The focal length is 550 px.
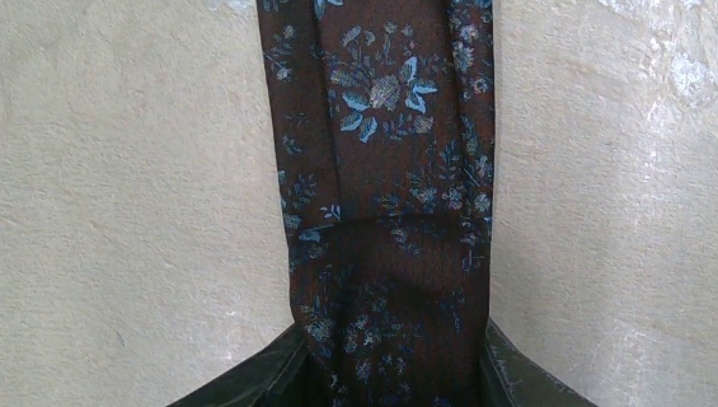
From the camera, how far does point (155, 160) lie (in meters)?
0.167

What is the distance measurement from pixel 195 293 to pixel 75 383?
47mm

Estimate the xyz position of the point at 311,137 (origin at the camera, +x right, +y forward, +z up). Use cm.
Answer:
(-1.2, 15.2, 1.8)

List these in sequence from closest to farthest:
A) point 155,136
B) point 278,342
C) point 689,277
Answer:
point 278,342 → point 689,277 → point 155,136

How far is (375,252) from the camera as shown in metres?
0.134

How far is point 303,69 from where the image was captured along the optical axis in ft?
0.497

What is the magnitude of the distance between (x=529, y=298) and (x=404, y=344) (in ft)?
0.159

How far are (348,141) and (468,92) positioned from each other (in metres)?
0.035

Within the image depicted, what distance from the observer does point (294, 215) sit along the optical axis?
154 mm

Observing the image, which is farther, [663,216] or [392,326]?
[663,216]

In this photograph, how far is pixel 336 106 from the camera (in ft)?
0.491

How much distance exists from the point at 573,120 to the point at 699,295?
0.061 metres

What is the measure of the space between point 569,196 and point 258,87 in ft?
0.305

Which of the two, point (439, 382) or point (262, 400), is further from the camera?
point (439, 382)

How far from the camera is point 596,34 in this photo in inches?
5.68

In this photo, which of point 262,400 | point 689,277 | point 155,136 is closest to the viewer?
point 262,400

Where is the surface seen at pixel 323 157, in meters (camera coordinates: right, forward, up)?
(-0.009, 0.152, 0.012)

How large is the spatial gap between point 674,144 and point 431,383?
0.093 metres

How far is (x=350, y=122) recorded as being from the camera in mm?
149

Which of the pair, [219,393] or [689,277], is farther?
[689,277]

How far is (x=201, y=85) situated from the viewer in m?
0.164

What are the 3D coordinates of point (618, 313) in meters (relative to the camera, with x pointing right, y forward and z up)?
(0.073, 0.146, -0.031)

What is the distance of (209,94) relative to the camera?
16.4cm
